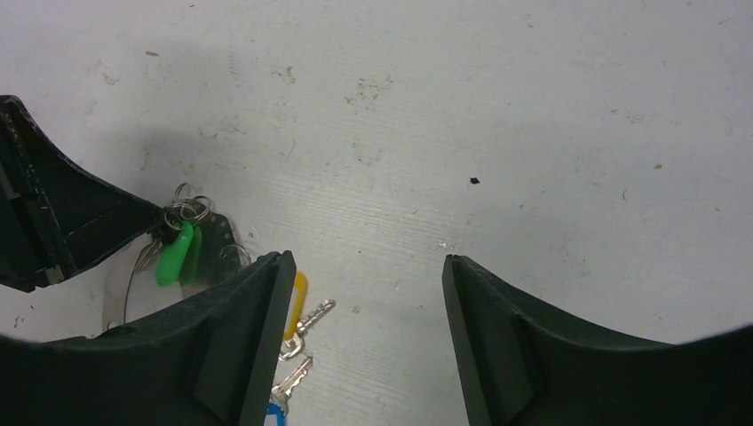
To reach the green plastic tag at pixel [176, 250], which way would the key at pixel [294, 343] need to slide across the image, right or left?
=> Left.
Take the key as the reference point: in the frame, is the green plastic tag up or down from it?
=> Up.
